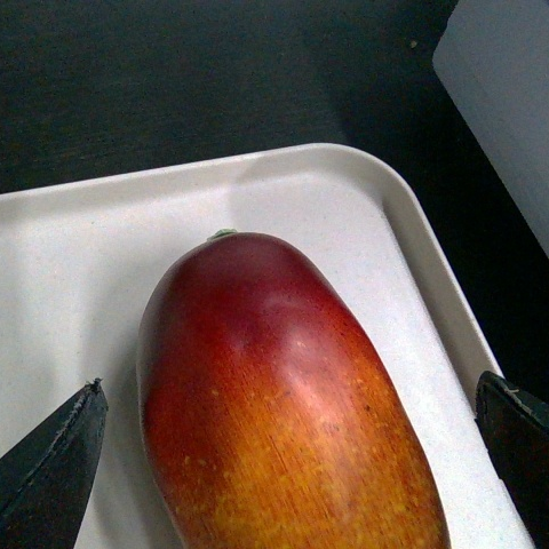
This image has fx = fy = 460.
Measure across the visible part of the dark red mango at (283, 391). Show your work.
Actual span ~ 5.7 cm
Edge pixels: (141, 391), (395, 391)
Span in pixels = 395 - 141 = 254 px
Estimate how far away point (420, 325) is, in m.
0.160
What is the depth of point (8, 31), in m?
0.222
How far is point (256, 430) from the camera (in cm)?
8.7
